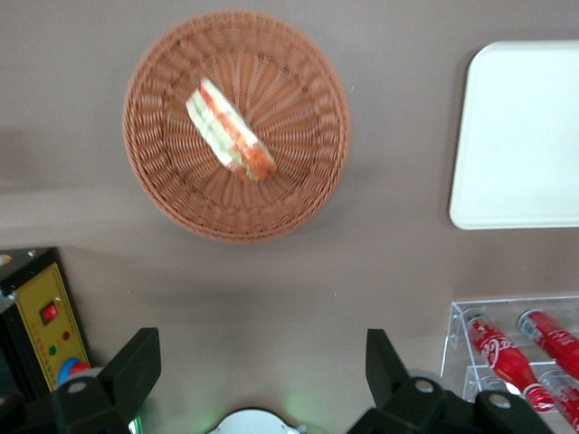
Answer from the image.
Which lateral direction should the basket located at (x=162, y=190) be displaced in so that it is horizontally centred in the frame, the camera remaining stationary? -> right
The sandwich left or right of gripper? -> left
If the gripper moves 43 cm straight forward, do its fingertips undershoot the position level with the basket located at (x=162, y=190)? Reply YES or NO. -> NO
Is a 15 cm forward movement of the gripper going to overshoot the sandwich with the fingertips? Reply YES or NO. -> NO
Down or up in the image: which way moves the gripper toward the sandwich? -> up
